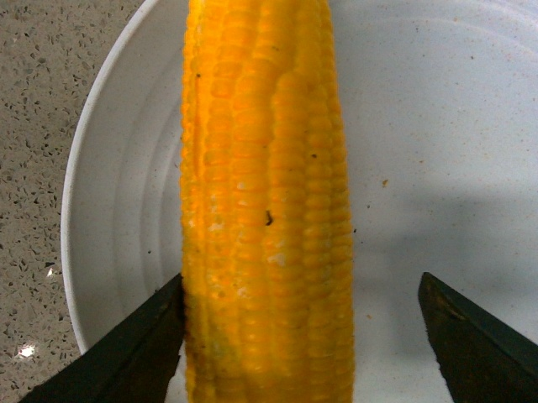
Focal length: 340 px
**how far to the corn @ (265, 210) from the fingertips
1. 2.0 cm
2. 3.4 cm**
2

